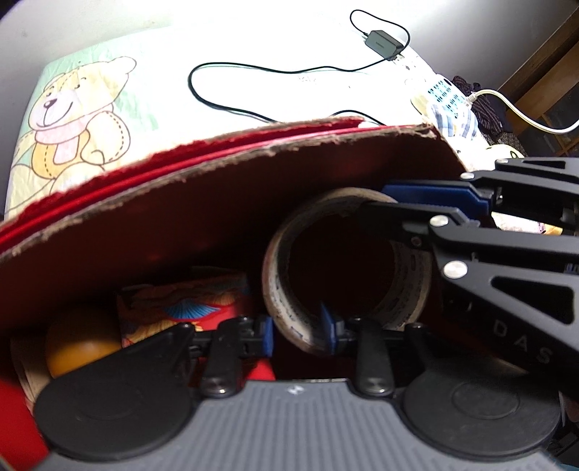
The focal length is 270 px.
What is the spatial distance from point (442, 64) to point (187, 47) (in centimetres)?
83.7

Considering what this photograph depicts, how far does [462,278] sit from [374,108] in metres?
0.346

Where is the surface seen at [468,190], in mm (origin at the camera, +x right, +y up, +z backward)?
(75, 23, -101)

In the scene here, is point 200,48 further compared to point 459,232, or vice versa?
point 200,48

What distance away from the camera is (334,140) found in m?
0.100

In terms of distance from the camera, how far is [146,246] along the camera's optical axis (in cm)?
10.1

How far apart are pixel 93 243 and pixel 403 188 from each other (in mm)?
140

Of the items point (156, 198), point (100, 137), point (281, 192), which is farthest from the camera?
point (100, 137)

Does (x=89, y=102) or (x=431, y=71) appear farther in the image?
(x=431, y=71)

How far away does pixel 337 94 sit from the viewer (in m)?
0.329

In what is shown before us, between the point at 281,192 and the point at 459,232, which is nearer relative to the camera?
the point at 459,232

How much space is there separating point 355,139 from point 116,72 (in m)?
0.336

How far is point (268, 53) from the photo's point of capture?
12.76 inches

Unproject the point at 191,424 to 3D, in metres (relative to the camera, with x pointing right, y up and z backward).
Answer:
(-0.022, -0.037, -0.042)

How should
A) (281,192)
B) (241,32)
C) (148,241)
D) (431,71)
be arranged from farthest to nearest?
(431,71) > (241,32) > (281,192) > (148,241)

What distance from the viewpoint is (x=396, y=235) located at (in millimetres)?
117

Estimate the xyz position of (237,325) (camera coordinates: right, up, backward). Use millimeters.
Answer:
(-25, -34, -104)

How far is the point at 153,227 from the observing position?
9.1 cm

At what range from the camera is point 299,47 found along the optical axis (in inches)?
13.98

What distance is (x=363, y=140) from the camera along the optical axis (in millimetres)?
111

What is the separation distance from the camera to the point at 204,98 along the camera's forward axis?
0.257 m

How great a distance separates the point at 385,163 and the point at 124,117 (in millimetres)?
259

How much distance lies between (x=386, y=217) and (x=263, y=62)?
31.8cm
